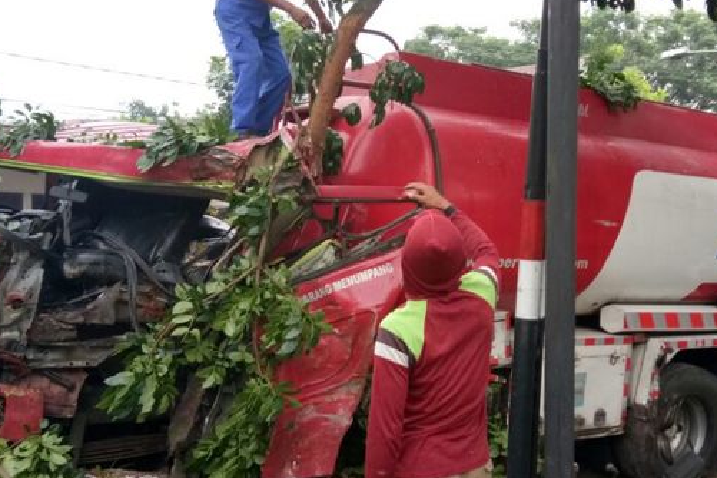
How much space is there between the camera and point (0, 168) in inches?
209

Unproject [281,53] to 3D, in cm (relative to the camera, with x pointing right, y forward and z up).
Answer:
(-45, 564, 109)

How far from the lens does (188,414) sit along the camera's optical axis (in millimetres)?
4331

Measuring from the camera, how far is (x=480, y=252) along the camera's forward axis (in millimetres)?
3776

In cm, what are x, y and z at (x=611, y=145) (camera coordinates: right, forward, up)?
(163, 609, 60)

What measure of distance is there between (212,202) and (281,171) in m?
1.04

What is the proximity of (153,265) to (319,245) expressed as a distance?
0.93m

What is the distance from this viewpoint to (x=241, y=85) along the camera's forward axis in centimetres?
545

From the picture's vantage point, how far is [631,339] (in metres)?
6.15

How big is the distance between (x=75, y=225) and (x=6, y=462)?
143 cm

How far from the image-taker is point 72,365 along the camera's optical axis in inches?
179

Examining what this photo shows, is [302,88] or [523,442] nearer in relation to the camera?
[523,442]

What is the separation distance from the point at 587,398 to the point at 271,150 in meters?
2.64

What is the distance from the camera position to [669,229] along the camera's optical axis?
6.23 metres

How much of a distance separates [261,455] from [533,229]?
1525 mm

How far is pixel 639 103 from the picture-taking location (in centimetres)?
644

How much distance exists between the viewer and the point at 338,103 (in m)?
5.51

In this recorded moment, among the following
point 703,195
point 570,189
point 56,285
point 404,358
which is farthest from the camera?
point 703,195

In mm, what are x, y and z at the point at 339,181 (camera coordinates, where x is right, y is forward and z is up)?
(-99, 5178, 313)

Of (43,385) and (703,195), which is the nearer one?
(43,385)

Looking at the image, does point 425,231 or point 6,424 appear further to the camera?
point 6,424

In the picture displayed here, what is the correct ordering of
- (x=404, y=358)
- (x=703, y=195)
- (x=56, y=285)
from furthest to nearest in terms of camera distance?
(x=703, y=195) > (x=56, y=285) > (x=404, y=358)

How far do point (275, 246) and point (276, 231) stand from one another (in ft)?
0.53
